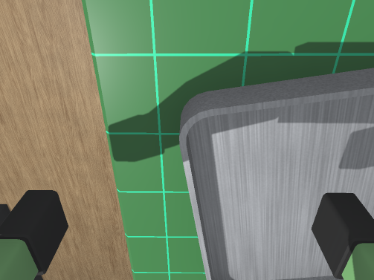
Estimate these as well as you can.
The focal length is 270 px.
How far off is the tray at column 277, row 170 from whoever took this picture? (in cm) roughly 11.8 centimetres
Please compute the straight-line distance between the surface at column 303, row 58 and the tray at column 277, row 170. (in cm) roughly 4.8 centimetres
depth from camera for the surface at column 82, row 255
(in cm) roughly 127.8 centimetres
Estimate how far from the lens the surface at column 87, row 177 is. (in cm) roughly 102.6 centimetres
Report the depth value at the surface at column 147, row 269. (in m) roughly 0.162 metres
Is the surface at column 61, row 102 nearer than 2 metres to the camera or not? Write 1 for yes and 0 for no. 1
